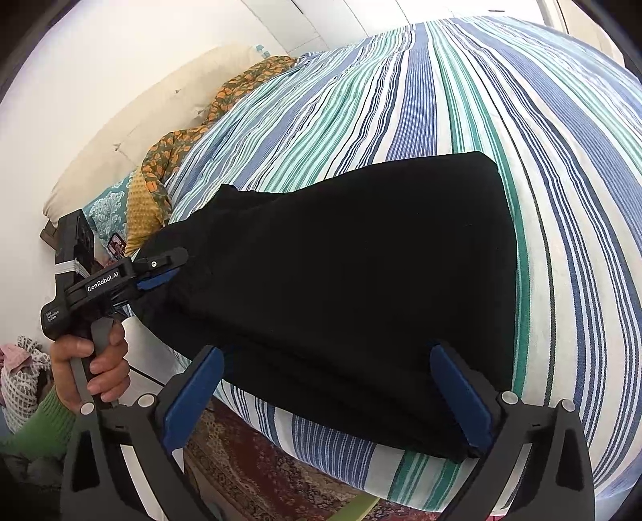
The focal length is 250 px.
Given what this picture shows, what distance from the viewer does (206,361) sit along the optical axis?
0.285ft

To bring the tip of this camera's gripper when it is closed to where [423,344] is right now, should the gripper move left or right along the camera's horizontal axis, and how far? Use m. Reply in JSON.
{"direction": "right", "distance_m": 0.043}

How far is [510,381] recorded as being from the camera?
0.081 metres

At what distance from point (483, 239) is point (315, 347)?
10.5 cm

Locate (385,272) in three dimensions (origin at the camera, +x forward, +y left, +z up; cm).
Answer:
(13.0, -3.2, 0.2)

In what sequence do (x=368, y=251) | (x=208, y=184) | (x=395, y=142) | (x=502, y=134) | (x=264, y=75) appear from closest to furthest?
(x=368, y=251) < (x=502, y=134) < (x=395, y=142) < (x=208, y=184) < (x=264, y=75)

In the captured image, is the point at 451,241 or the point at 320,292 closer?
the point at 451,241

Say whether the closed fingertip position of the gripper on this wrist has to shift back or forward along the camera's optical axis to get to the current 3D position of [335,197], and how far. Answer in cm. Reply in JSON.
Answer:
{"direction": "forward", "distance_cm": 3.5}

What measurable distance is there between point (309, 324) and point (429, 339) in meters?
0.066

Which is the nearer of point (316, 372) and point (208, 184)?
point (316, 372)

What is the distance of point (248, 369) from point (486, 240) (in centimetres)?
15.8

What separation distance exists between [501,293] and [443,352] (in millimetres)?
43

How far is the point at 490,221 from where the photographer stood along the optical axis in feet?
0.362

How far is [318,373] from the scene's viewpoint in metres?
0.121

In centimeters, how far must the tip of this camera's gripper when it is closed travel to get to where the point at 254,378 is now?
5.4

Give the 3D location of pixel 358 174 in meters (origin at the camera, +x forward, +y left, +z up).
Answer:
(0.160, -0.022, 0.070)

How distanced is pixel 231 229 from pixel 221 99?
3.731 ft

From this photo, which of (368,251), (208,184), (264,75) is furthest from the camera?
(264,75)

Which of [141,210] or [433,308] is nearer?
[433,308]

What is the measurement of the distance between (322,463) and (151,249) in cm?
46.7

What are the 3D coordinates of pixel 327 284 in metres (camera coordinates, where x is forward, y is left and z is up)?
(0.145, -0.001, -0.005)

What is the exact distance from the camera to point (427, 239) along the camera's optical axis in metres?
0.124

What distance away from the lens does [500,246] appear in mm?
104

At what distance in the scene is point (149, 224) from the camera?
59.8 cm

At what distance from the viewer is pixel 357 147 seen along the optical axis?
10.56 inches

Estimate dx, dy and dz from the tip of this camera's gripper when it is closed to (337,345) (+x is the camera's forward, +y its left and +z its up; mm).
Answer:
(-8, -5, 1)

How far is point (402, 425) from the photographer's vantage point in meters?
0.088
